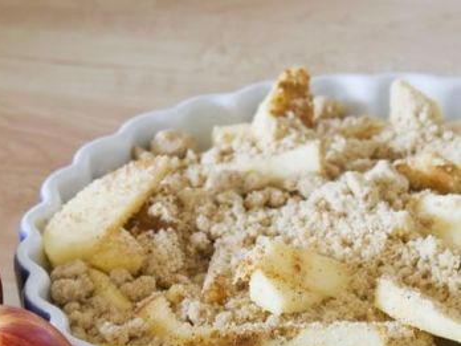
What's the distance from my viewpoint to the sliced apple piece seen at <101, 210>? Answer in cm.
78.7

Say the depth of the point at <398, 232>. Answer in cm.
75.9

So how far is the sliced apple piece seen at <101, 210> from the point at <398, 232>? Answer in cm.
11.4

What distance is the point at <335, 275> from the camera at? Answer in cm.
74.8

